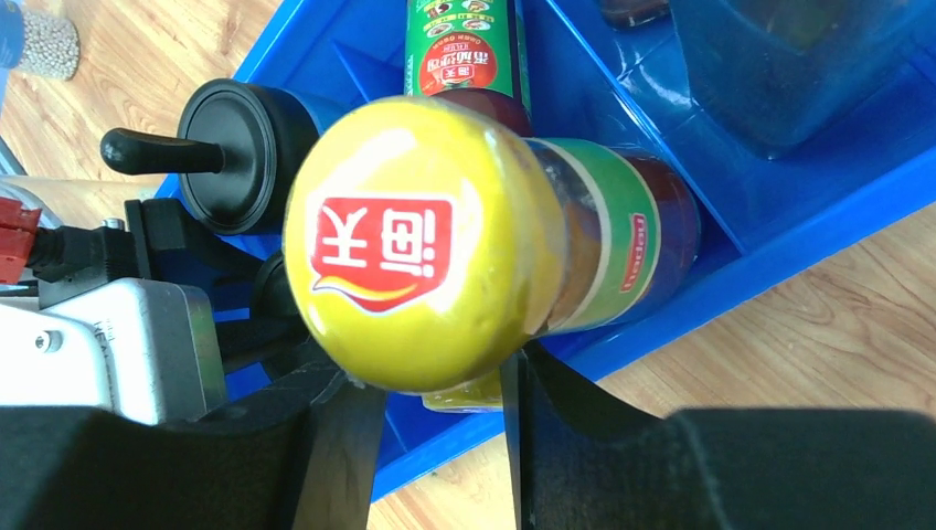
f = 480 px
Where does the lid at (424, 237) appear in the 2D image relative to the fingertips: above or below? above
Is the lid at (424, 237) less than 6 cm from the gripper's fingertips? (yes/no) no
